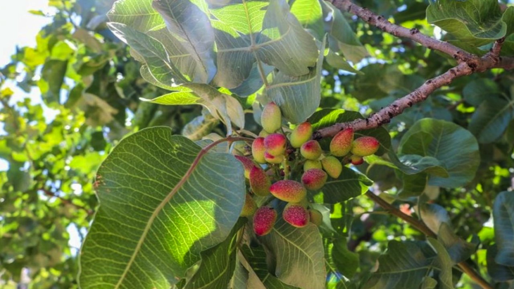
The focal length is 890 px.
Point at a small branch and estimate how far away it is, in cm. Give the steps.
Pixel: (397, 104)
Endpoints: (312, 137), (471, 68)
Span in pixels = sqrt((471 - 312)^2 + (137 - 68)^2) = 173 px
True span ≈ 10.4 cm
Distance = focal length * true span / span in pixels = 890 * 10.4 / 173 = 53.5 cm
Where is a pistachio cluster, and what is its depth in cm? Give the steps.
Pixel: (303, 169)
Endpoints: (241, 212), (350, 128)
Span in pixels = sqrt((350 - 241)^2 + (212 - 128)^2) = 138 px
True span ≈ 8.0 cm
Distance = focal length * true span / span in pixels = 890 * 8.0 / 138 = 51.6 cm
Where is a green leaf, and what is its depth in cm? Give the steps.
Pixel: (159, 210)
Endpoints: (86, 287), (213, 153)
Span in pixels = sqrt((213 - 86)^2 + (287 - 153)^2) = 185 px
True span ≈ 9.8 cm
Distance = focal length * true span / span in pixels = 890 * 9.8 / 185 = 47.1 cm
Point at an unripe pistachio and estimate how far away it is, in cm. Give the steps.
Pixel: (288, 190)
Endpoints: (269, 188), (306, 194)
Span in pixels = sqrt((306 - 269)^2 + (194 - 188)^2) = 37 px
True span ≈ 2.1 cm
Distance = focal length * true span / span in pixels = 890 * 2.1 / 37 = 50.5 cm
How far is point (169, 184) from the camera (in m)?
0.476
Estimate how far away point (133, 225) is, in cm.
46.2
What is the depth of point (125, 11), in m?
0.559
